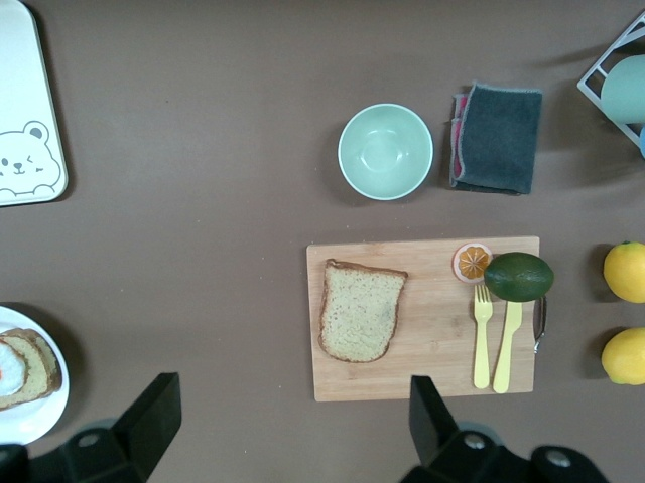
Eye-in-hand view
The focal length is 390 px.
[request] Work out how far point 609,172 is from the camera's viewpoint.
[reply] around 54.2 cm
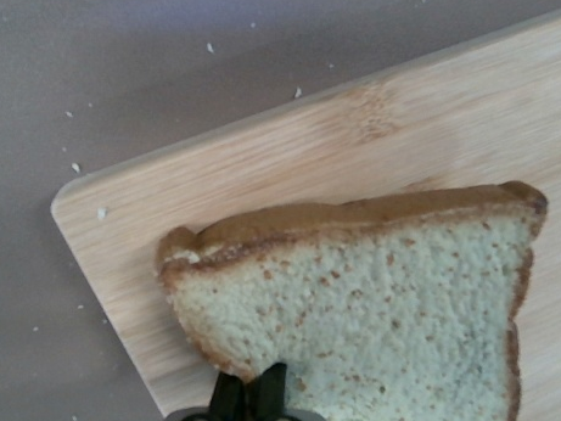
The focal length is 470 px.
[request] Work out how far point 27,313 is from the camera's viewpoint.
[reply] around 15.5 cm
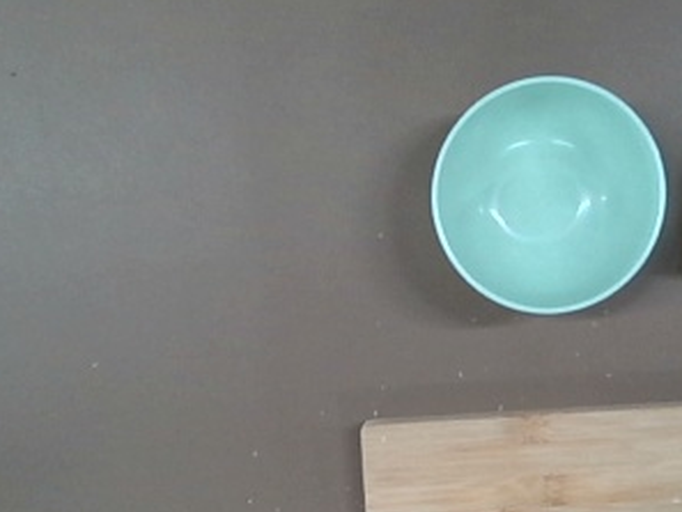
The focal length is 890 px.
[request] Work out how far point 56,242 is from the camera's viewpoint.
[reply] around 53.3 cm
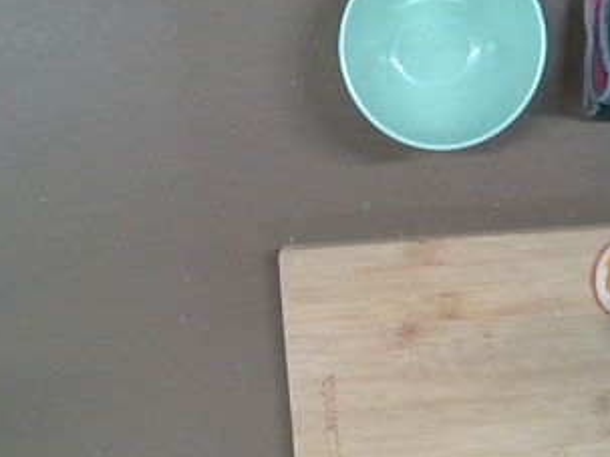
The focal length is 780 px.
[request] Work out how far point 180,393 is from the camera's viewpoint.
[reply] around 54.5 cm
